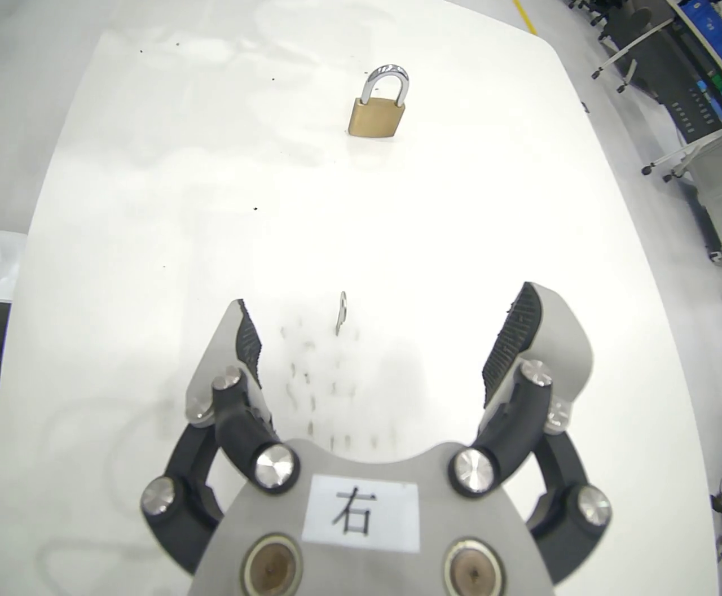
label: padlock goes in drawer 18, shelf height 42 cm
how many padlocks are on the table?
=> just one
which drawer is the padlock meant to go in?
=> it's meant to go in drawer 18.
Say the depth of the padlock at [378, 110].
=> Around 0.226 meters
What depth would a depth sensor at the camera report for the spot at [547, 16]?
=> Around 2.430 meters
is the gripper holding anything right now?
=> no, its fingers are open and there's nothing gripped between them.
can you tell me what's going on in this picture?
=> a two-fingered gripper is held open over a white tabletop with some dark smudges on it. a brass padlock with a shiny shackle stands further back, and a small, thin silver object that looks like a key is between the fingers. there's some furniture on wheels off to the right.
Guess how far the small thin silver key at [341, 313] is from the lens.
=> Around 0.191 meters
